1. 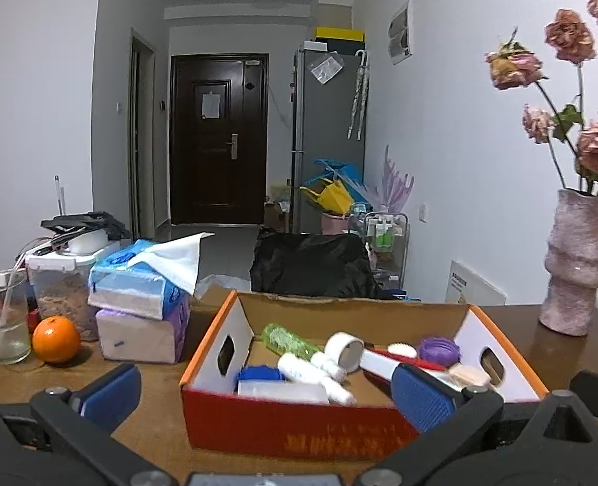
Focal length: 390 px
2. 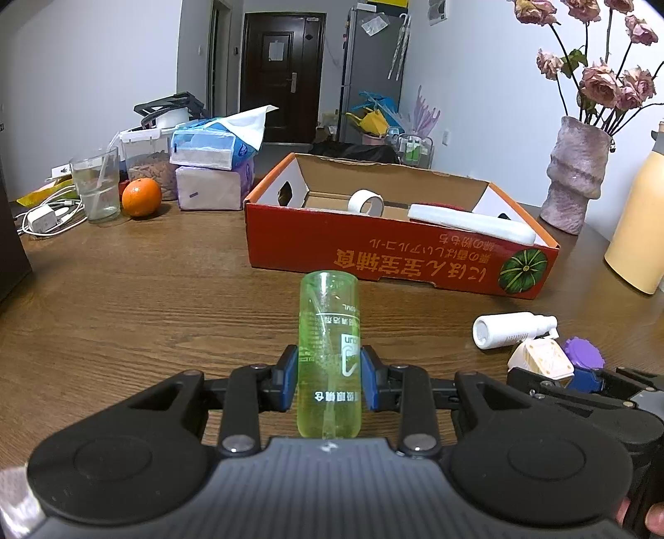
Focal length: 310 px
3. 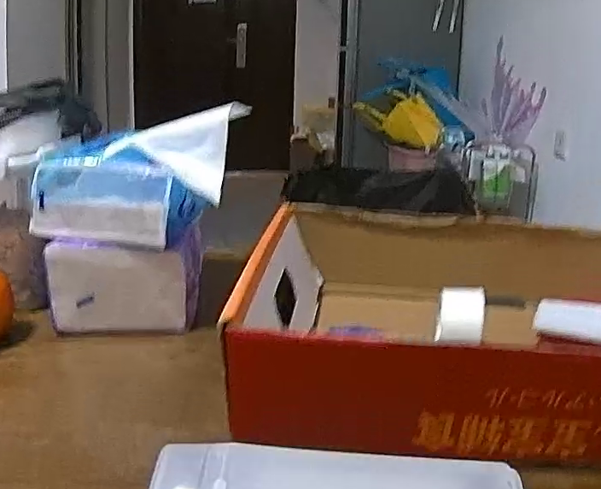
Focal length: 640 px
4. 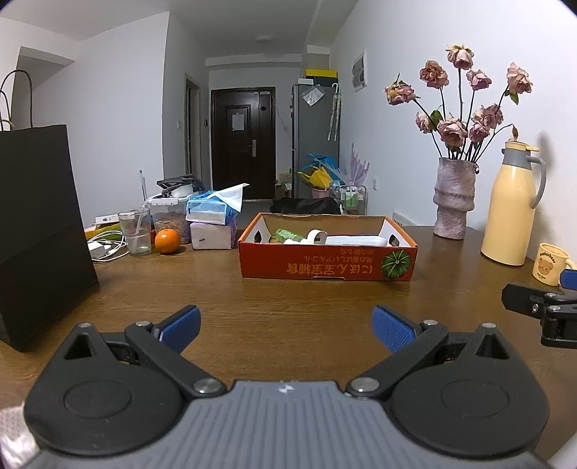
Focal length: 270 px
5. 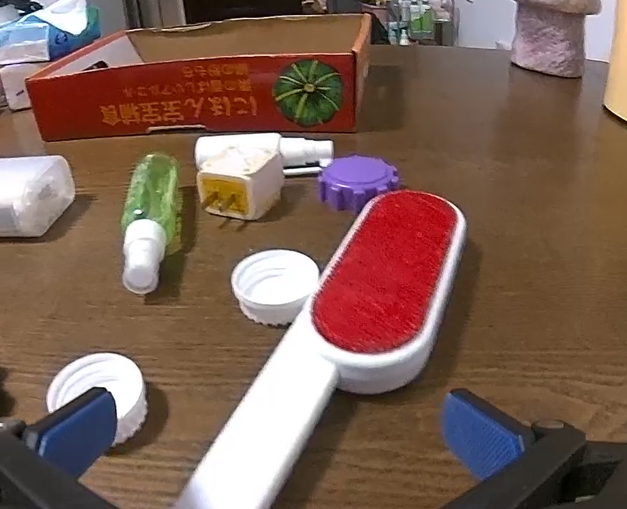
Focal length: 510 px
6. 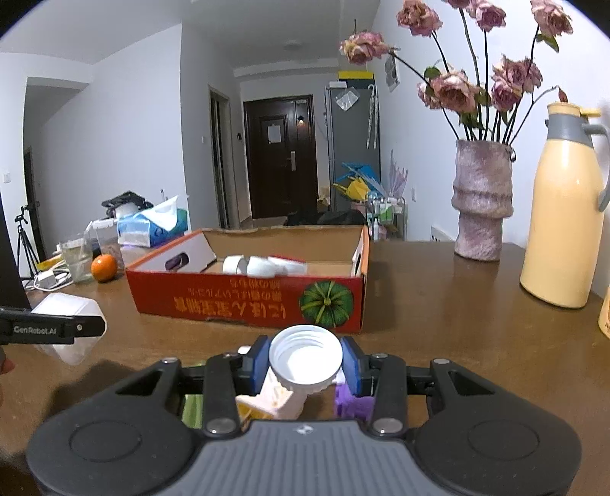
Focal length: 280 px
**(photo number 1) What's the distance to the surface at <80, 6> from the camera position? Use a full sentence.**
Judging by eye, the surface at <80, 6> is 2.10 meters from the camera.

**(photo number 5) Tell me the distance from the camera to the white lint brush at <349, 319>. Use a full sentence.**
The estimated depth of the white lint brush at <349, 319> from the camera is 0.20 meters.

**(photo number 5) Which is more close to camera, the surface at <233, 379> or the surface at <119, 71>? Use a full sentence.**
Between the surface at <119, 71> and the surface at <233, 379>, the nearer to the camera turns out to be the surface at <233, 379>.

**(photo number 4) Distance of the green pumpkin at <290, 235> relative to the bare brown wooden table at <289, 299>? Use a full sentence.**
The distance of the bare brown wooden table at <289, 299> from the green pumpkin at <290, 235> is about 0.24 meters.

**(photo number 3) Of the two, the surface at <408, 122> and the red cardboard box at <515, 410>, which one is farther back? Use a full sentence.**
Of the surface at <408, 122> and the red cardboard box at <515, 410>, the more distant from the viewpoint is the surface at <408, 122>.

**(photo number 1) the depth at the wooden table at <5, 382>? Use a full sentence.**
The distance between the lens and the wooden table at <5, 382> is 0.35 meters.

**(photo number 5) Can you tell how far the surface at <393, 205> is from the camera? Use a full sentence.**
The range from the camera to the surface at <393, 205> is 0.26 meters.

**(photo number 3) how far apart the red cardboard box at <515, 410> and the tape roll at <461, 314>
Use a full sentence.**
From the red cardboard box at <515, 410> to the tape roll at <461, 314> it is 0.11 meters.

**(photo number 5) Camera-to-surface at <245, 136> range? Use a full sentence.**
The photo places the surface at <245, 136> at a depth of 0.36 meters.

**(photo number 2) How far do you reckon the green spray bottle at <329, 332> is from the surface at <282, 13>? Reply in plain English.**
Straight-line distance, the green spray bottle at <329, 332> to the surface at <282, 13>: 4.89 meters.

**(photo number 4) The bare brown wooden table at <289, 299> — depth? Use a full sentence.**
The distance between the camera and the bare brown wooden table at <289, 299> comes out to 0.43 meters.

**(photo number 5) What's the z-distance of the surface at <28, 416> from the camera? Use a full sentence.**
The surface at <28, 416> appears at a camera distance of 0.19 meters.

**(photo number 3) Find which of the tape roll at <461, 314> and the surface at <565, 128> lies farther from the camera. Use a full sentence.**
Checking the tape roll at <461, 314> against the surface at <565, 128>, the farther from the camera turns out to be the surface at <565, 128>.

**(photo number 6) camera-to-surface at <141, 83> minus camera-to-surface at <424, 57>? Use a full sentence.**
From the viewpoint, the surface at <141, 83> is farther than the surface at <424, 57> by approximately 0.97 meters.

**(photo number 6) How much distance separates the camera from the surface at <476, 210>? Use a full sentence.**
Relative to the camera, the surface at <476, 210> sits at a depth of 0.46 meters.

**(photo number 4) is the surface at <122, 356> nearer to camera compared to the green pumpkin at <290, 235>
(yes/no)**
Yes.

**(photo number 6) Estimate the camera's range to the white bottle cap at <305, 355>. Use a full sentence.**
The z-distance from the camera to the white bottle cap at <305, 355> is 0.13 meters.

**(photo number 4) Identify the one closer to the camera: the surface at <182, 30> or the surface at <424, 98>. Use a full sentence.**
Comparing the surface at <182, 30> and the surface at <424, 98>, the smaller distance from the camera belongs to the surface at <424, 98>.

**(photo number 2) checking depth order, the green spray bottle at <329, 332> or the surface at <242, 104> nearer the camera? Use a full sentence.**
In the depth comparison of the green spray bottle at <329, 332> and the surface at <242, 104>, the closer one is the green spray bottle at <329, 332>.

